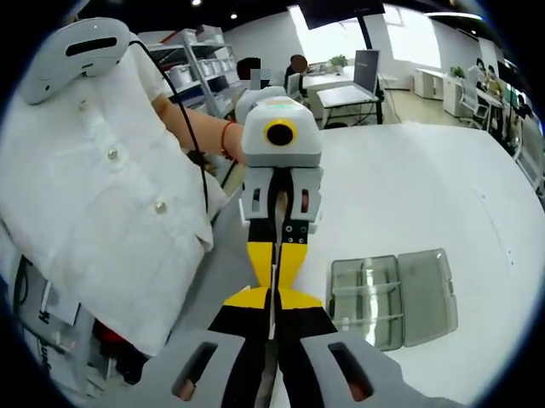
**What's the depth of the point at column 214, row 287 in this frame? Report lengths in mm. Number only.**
252

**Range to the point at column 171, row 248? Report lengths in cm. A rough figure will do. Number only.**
18

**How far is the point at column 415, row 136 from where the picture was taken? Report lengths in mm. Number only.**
516

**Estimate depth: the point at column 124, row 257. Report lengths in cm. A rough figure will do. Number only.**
13

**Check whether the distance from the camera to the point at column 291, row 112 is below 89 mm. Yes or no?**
No.

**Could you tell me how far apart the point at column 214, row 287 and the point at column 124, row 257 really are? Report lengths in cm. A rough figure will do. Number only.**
15

